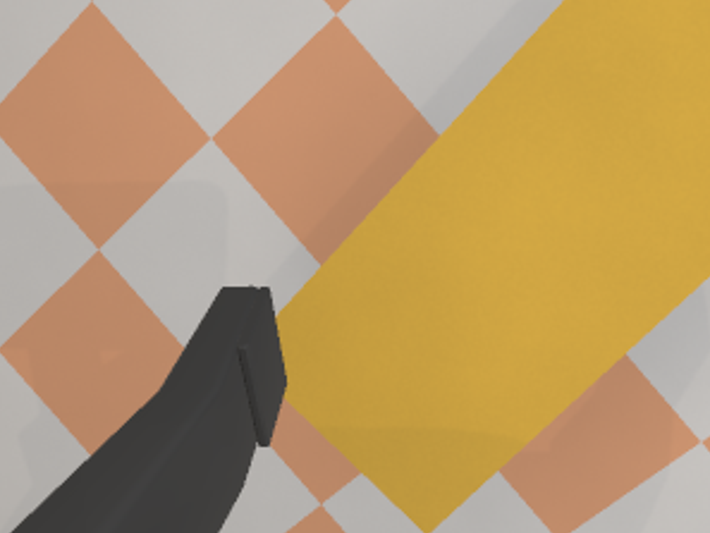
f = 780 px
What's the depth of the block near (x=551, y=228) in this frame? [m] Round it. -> 0.12 m
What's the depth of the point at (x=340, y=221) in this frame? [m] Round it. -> 0.17 m
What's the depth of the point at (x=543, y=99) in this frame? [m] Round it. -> 0.12 m
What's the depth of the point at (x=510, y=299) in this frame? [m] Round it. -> 0.12 m
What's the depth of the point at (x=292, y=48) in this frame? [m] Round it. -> 0.16 m
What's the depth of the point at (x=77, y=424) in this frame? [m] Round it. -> 0.20 m
